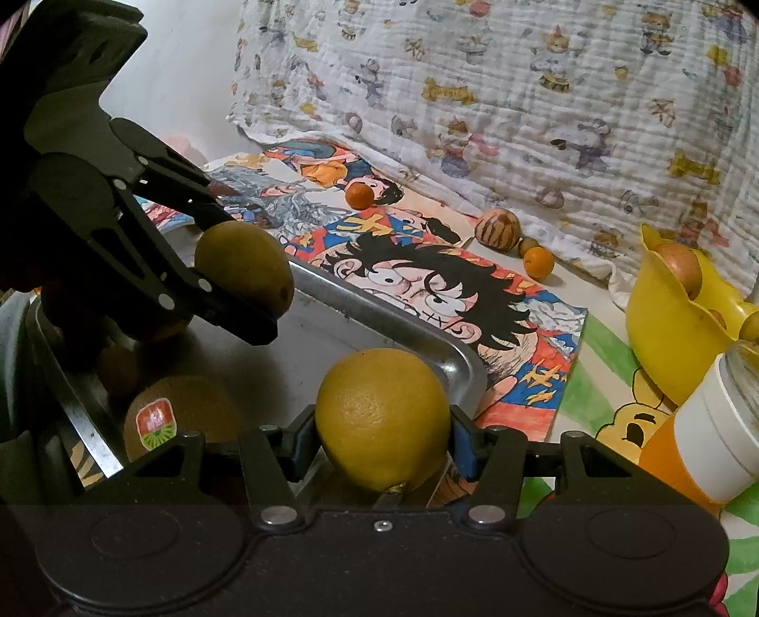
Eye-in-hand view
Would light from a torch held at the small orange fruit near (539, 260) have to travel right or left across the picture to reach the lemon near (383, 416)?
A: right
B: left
B
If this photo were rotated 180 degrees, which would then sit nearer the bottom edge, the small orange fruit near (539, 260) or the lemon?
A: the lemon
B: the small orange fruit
B
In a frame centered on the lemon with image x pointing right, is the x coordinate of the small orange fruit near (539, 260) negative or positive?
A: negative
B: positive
B
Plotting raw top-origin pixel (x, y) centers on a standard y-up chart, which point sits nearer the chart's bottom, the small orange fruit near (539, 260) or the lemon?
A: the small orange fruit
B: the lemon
A
